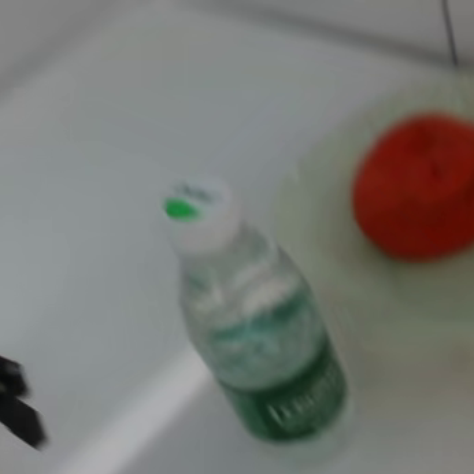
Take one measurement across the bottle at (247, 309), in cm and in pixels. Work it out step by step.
Physical size ≈ 5.8 cm
Opposite edges: (190, 338), (306, 280)
Size in pixels = √((306 - 190)² + (338 - 280)²) = 130 px
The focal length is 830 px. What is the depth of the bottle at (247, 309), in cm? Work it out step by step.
Distance = focal length · physical size / size in pixels = 830 · 5.8 / 130 = 37.0 cm
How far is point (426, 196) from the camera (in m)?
0.457
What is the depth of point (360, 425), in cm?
43.9
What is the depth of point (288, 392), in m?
0.385
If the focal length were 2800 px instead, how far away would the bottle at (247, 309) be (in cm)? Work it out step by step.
Distance = focal length · physical size / size in pixels = 2800 · 5.8 / 130 = 124.9 cm
